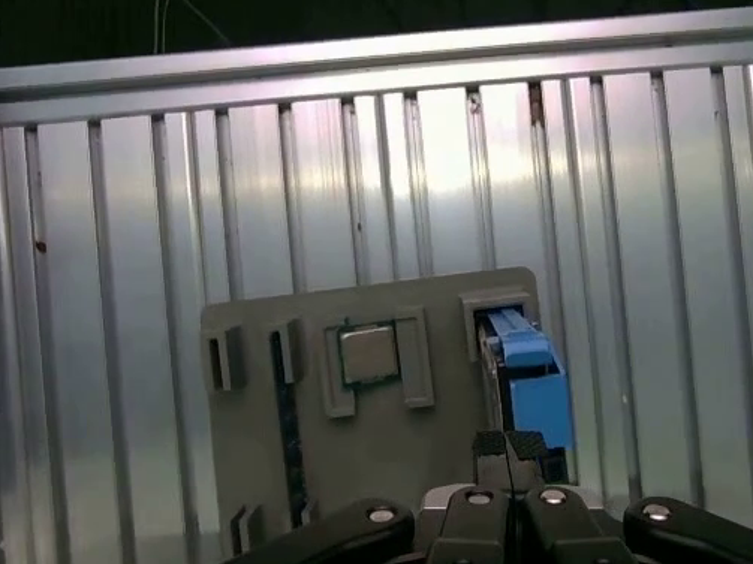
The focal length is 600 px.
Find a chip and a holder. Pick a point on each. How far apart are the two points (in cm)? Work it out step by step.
Chip: at (366, 355), depth ≈ 35.5 cm
Holder: at (373, 455), depth ≈ 36.3 cm
Offset across the image ≈ 6.3 cm
Depth offset = 36.3 − 35.5 = 0.8 cm
Distance = √(offset across the image² + depth offset²) = √(6.3² + 0.8²) = 6.4 cm
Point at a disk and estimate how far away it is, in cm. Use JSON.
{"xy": [529, 367], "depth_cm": 21.7}
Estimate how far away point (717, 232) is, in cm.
38.4
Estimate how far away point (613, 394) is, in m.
0.378
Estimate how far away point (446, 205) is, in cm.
37.9
